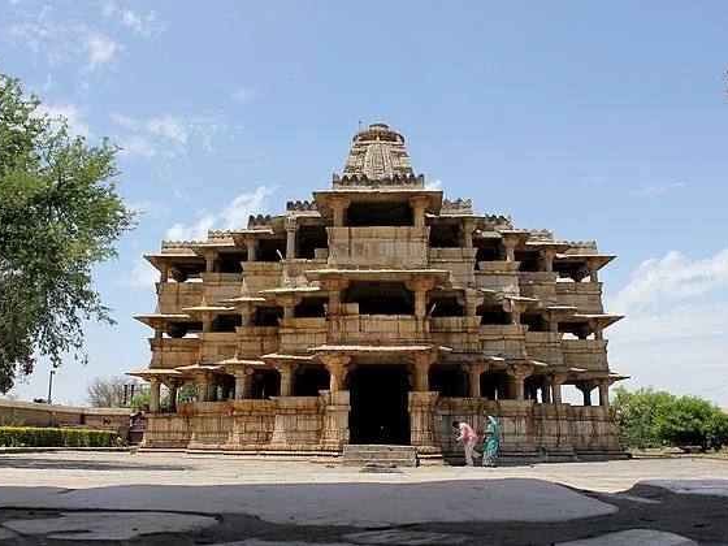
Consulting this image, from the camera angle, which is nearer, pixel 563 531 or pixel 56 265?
pixel 563 531

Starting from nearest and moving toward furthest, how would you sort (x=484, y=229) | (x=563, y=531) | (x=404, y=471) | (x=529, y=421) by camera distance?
1. (x=563, y=531)
2. (x=404, y=471)
3. (x=529, y=421)
4. (x=484, y=229)

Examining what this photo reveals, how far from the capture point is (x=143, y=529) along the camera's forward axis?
5.18 m

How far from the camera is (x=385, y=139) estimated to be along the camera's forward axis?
36515mm

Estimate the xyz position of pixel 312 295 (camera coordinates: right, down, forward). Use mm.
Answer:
(-1928, 856, 26362)

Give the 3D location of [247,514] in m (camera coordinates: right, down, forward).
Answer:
(-1.02, 2.11, 6.13)

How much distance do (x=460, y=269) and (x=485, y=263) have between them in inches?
87.0

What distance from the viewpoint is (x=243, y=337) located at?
2782 cm

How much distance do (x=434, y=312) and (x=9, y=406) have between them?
25.6 metres

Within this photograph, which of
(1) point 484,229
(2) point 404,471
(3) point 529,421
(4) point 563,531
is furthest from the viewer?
(1) point 484,229

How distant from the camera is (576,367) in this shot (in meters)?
31.0

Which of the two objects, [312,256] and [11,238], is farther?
[312,256]

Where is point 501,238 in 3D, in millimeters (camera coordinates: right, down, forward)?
(6107, -1533, 30996)

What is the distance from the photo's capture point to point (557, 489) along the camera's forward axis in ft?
25.0

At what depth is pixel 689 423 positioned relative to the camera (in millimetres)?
42066

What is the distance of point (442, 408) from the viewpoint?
24444 mm

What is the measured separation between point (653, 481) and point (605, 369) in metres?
24.1

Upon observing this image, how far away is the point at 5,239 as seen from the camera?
62.1 ft

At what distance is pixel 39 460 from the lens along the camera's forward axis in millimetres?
21019

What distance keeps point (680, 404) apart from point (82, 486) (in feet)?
137

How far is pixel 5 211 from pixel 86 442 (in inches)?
919

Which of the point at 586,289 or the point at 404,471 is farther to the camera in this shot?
the point at 586,289

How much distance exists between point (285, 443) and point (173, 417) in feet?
20.3
